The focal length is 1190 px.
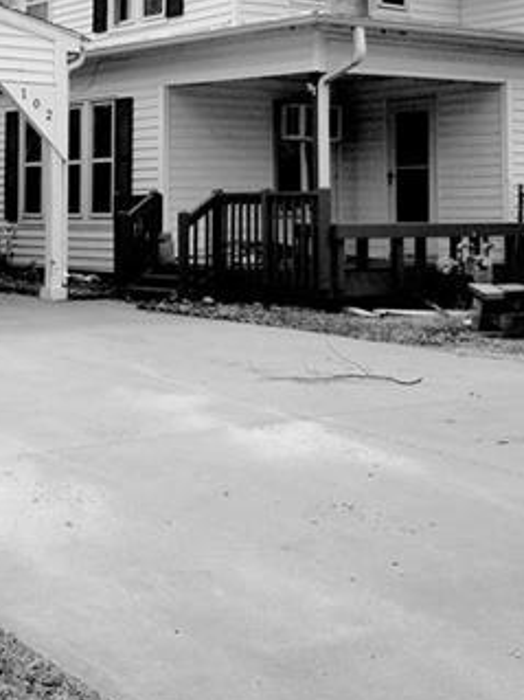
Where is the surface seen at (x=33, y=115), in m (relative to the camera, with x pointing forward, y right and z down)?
(14.07, -2.76, -2.83)

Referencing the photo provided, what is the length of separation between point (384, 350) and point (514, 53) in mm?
7296

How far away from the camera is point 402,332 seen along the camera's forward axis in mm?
11611

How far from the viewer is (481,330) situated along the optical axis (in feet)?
38.4

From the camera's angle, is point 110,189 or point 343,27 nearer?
point 343,27

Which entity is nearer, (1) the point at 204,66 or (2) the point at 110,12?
(1) the point at 204,66

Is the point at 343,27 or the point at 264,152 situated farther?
the point at 264,152

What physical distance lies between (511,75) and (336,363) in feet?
26.7

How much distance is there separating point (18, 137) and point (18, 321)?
7.72 meters

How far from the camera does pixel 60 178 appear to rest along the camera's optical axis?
14388 millimetres

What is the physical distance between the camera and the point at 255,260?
14341 millimetres

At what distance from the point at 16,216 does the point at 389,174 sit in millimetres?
6032

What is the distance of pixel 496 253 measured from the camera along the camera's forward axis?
54.4 ft

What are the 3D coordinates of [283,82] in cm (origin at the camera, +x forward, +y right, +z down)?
(1708, 34, -387)

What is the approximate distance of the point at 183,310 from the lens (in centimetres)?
1330

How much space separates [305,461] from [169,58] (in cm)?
1072

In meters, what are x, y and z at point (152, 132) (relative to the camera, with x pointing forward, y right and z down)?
(16.37, -1.51, -3.02)

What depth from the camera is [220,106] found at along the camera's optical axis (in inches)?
659

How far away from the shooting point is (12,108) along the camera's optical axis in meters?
18.9

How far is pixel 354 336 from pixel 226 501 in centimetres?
604

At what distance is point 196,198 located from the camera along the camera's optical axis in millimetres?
16551
